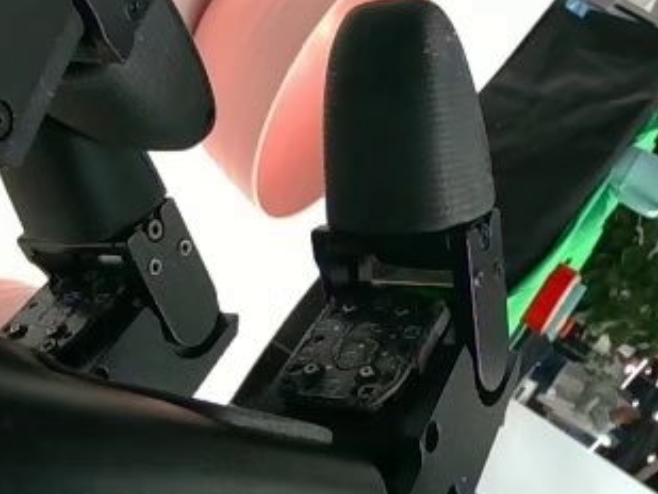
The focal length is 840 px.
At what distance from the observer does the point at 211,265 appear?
0.476 metres

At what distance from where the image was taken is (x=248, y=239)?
0.500m

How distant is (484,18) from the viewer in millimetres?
667

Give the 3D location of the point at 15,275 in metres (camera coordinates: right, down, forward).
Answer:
(-0.116, 0.011, 0.325)

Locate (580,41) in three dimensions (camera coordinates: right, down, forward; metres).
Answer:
(0.361, -0.296, 1.183)

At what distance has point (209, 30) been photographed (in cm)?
33.4

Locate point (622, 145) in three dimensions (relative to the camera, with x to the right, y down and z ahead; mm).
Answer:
(409, -141, 1138)

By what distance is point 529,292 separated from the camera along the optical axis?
3.469ft

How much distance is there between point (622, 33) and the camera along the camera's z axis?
3.903 feet

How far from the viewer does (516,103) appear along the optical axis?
45.47 inches

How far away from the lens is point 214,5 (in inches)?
13.20

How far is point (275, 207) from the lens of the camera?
1.213ft

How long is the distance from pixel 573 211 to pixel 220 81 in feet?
2.870
